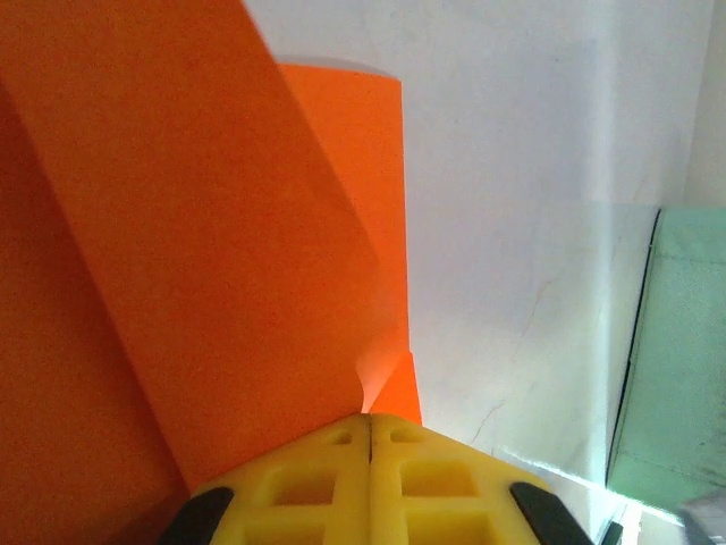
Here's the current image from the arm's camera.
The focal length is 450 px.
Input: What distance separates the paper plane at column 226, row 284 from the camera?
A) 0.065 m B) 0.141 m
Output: A
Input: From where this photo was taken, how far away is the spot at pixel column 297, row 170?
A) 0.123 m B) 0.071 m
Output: B
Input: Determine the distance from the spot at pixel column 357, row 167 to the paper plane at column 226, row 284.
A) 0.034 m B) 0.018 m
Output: A
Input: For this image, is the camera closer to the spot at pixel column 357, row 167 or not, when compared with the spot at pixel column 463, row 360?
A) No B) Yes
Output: B
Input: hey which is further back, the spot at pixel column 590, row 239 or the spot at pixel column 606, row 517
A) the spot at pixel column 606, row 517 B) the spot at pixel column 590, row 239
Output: A
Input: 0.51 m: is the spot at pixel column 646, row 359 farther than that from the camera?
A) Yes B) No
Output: B
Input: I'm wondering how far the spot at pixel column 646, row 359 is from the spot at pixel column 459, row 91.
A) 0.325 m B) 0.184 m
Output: A
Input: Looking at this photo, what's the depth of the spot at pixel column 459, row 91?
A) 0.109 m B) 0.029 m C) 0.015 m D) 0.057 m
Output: A
